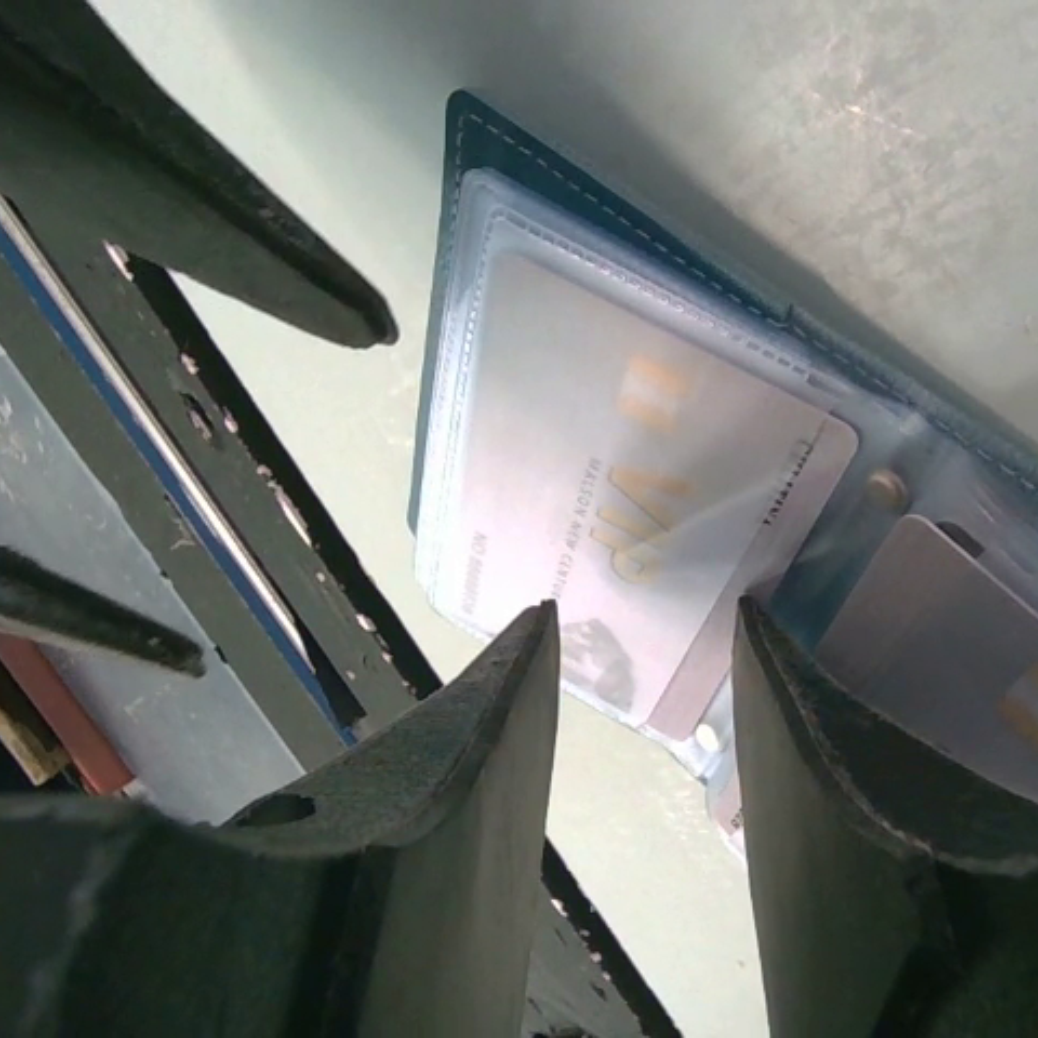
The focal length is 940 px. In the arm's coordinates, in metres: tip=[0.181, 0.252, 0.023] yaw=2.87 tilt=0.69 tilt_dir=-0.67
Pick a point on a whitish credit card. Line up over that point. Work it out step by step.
Whitish credit card: pixel (623, 444)
Going straight down, the gripper lands at: (659, 611)
Offset right in the picture ≈ -0.005 m
Offset up in the picture ≈ 0.031 m
Picture right, in the arm's axes = (cos(yaw), sin(yaw)) = (cos(2.87), sin(2.87)) = (-0.963, 0.268)
Picture up, in the arm's axes = (-sin(yaw), cos(yaw)) = (-0.268, -0.963)
Move = offset right × picture right + offset up × picture up = -0.005 × (-0.963, 0.268) + 0.031 × (-0.268, -0.963) = (-0.003, -0.031) m
Goal = tip + move = (0.181, 0.252) + (-0.003, -0.031) = (0.178, 0.221) m
Length of the move = √((-0.003)² + (-0.031)²) = 0.031 m
Lined up already (within 0.02 m)? 0.031 ≥ 0.02, so no
